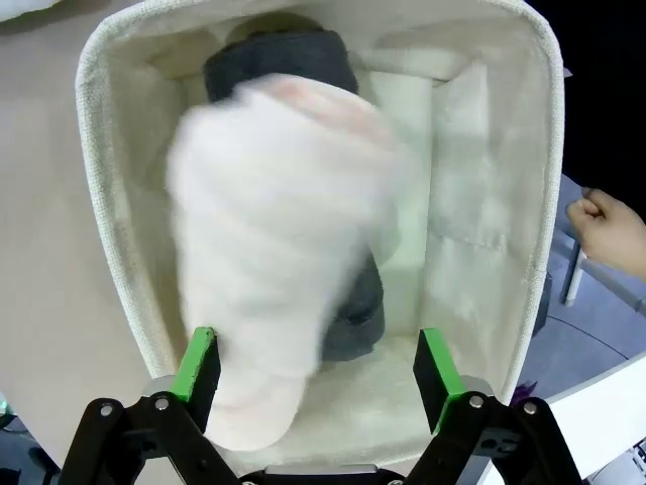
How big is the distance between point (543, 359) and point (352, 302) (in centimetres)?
197.2

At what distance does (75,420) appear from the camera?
0.328m

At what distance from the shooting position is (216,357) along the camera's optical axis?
135 millimetres

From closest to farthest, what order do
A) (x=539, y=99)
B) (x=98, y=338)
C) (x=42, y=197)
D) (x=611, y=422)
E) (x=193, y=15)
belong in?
(x=193, y=15) < (x=539, y=99) < (x=42, y=197) < (x=98, y=338) < (x=611, y=422)

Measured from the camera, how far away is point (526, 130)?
0.170 meters

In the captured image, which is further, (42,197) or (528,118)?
(42,197)

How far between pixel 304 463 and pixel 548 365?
6.644ft

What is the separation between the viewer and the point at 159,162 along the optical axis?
193 mm

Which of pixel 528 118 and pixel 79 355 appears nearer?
pixel 528 118

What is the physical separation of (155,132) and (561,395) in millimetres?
625

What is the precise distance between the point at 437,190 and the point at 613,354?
2447mm

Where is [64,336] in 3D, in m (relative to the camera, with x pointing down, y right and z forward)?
(0.083, -0.249, 0.282)

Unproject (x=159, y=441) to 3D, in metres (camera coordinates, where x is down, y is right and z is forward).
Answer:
(0.047, -0.041, 0.076)

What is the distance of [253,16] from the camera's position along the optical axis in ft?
0.441

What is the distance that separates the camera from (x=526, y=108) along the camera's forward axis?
16.4cm

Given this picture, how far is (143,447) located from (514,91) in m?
0.228

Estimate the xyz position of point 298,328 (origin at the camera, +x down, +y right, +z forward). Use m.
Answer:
(0.033, -0.011, 0.151)

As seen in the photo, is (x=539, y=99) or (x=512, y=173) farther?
(x=512, y=173)

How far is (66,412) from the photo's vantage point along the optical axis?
32.1 cm

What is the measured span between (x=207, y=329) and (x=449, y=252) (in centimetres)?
20.0

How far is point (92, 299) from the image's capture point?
0.272m

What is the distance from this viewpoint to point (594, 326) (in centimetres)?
167.1

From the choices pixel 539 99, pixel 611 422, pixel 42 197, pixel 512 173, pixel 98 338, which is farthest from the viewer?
pixel 611 422
